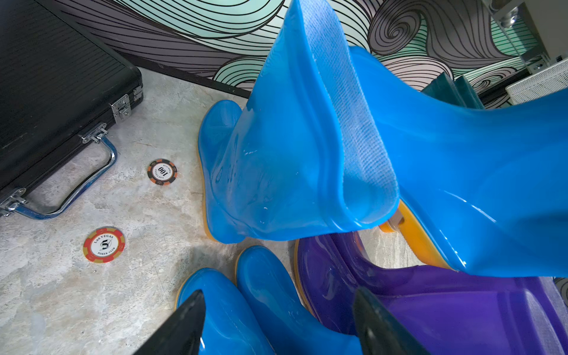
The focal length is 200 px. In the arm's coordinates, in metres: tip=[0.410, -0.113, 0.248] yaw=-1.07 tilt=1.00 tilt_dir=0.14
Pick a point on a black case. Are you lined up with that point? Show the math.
Black case: at (55, 92)
Going straight down, the gripper lands at: (201, 285)
Error right in the image ≈ -0.198 m
Error up in the image ≈ 0.188 m
Image right, in the arm's axes = (cos(yaw), sin(yaw)) = (cos(-1.07), sin(-1.07)) = (0.480, -0.877)
Image up, in the arm's axes = (-sin(yaw), cos(yaw)) = (0.877, 0.480)
Move = error right × image right + error up × image up = -0.198 × (0.480, -0.877) + 0.188 × (0.877, 0.480) = (0.070, 0.264) m
Target = tip + move = (0.410, -0.113) + (0.070, 0.264) = (0.480, 0.151) m
Length of the move = √(0.070² + 0.264²) = 0.273 m
Lined up (within 0.02 m)? 0.273 ≥ 0.02, so no
